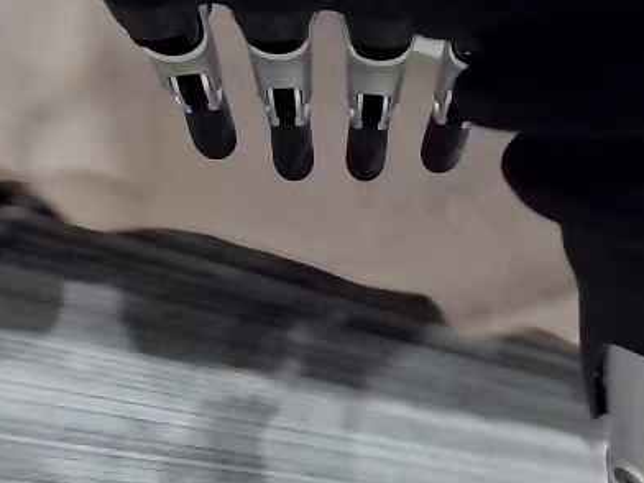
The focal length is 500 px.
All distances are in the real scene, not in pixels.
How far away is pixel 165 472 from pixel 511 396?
41.6 centimetres

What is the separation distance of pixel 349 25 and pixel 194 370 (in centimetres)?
47.7

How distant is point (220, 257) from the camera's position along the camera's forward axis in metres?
0.581

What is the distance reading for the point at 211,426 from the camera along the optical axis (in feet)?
1.738

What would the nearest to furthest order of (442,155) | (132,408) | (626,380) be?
1. (626,380)
2. (442,155)
3. (132,408)

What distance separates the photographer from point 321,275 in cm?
60.4

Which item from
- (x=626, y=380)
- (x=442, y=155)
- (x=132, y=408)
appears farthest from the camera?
(x=132, y=408)

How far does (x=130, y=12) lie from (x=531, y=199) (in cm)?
7.9

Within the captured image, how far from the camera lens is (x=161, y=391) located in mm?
527

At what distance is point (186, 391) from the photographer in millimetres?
533

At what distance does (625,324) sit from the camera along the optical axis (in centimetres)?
6.8

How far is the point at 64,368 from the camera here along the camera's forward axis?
20.12 inches

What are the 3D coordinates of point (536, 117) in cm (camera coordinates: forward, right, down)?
(5.7, 2.6, -1.5)

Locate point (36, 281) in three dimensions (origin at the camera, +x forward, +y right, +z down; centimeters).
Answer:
(52.6, -27.0, 3.9)

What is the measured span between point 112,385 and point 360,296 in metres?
0.274

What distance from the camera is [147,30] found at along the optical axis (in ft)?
0.375

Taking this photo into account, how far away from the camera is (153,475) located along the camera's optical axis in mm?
505

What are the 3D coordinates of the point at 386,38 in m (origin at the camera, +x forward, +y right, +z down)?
(0.125, 0.017, -0.052)

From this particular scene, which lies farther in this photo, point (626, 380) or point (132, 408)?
point (132, 408)

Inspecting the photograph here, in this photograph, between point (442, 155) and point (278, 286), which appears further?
point (278, 286)

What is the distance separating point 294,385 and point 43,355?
0.786ft

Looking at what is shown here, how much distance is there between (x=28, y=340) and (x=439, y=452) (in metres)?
0.445

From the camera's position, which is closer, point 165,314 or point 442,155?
point 442,155
